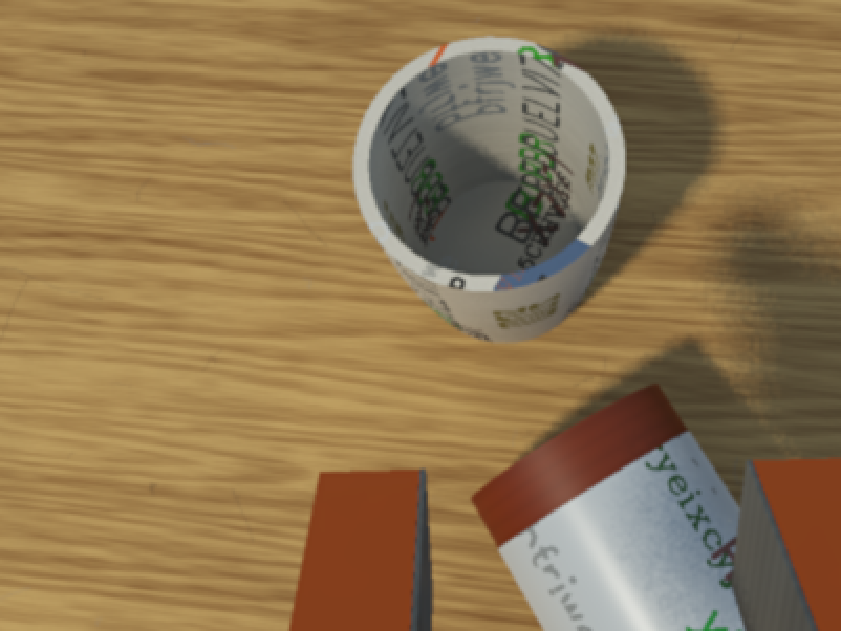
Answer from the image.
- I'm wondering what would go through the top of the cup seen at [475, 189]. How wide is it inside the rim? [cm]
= 5.8
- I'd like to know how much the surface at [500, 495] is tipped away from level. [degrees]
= 49
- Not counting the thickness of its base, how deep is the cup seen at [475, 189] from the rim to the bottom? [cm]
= 8.2
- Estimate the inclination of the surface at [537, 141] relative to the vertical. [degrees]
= 4
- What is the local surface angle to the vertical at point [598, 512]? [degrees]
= 83
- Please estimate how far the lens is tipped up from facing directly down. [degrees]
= 15
